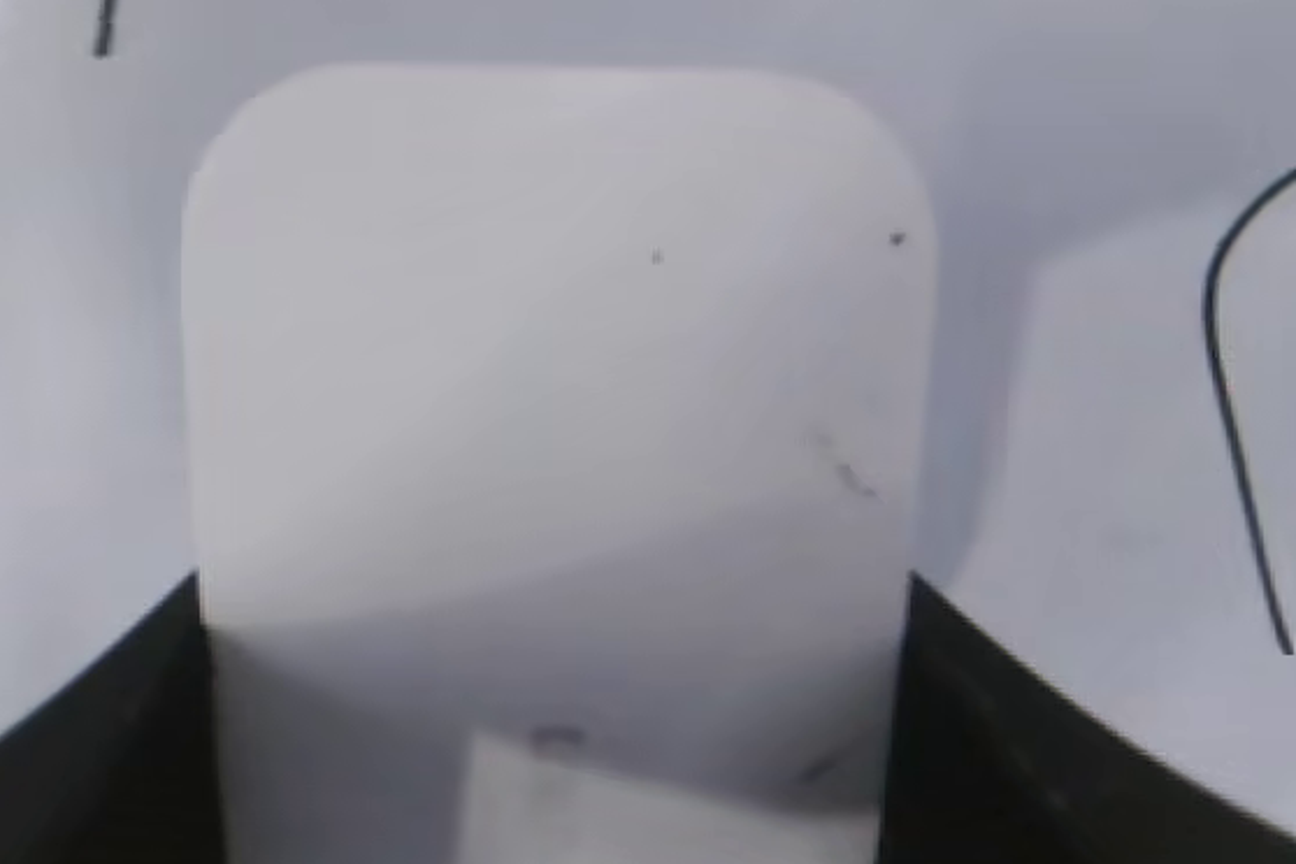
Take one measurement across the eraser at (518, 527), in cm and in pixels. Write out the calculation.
Physical span ≈ 6.1 cm
Opposite edges: (193, 527), (913, 527)
Apparent span = 913 − 193 = 720 px
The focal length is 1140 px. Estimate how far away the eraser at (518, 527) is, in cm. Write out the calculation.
Depth = focal length × physical span / apparent span = 1140 × 6.1 / 720 = 9.7 cm
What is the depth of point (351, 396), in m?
0.10
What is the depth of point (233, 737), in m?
0.10
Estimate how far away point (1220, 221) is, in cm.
18.3
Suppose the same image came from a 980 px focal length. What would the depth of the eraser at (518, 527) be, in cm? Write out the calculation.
Depth = focal length × physical span / apparent span = 980 × 6.1 / 720 = 8.3 cm
